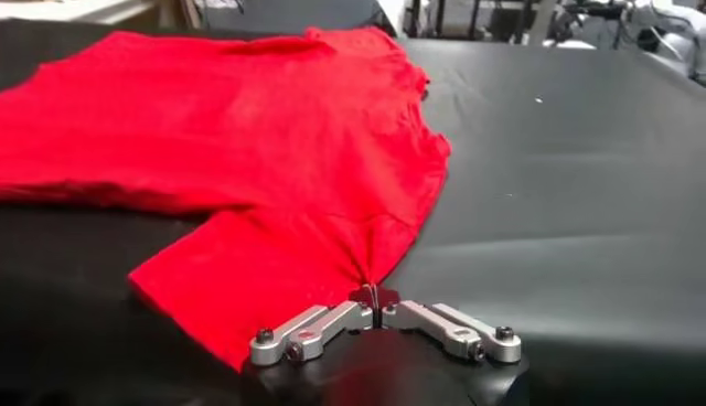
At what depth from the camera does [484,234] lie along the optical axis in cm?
27.6

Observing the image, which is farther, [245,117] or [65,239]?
[245,117]

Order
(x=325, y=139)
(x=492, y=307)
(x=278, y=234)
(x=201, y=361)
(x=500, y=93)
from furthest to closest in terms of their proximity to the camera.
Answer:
(x=500, y=93) → (x=325, y=139) → (x=278, y=234) → (x=492, y=307) → (x=201, y=361)

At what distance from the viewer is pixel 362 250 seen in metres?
0.25

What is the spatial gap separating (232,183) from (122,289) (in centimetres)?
11.0

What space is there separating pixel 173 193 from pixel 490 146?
29.5cm

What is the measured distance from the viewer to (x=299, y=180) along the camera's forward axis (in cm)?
30.9

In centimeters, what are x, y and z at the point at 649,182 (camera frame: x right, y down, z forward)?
(26.9, -2.4, 32.8)

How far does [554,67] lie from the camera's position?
51.7cm

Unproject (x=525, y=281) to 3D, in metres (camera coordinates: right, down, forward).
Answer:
(0.116, 0.049, 0.245)

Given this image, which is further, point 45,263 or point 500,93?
point 500,93

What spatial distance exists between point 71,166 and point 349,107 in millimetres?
265

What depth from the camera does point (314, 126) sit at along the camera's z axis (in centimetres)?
37.0

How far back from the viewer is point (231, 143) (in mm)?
345

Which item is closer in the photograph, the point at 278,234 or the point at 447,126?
the point at 278,234

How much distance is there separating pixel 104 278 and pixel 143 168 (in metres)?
0.11

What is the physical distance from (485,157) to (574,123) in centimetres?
13.8

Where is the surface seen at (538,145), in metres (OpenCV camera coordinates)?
(0.188, -0.065, 0.369)

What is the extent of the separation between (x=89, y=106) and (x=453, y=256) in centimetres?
41.2

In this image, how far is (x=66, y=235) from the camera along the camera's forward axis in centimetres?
26.2

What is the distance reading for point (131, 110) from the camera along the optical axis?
388 millimetres

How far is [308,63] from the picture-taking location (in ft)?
1.61

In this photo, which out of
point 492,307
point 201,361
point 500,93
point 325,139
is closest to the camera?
point 201,361
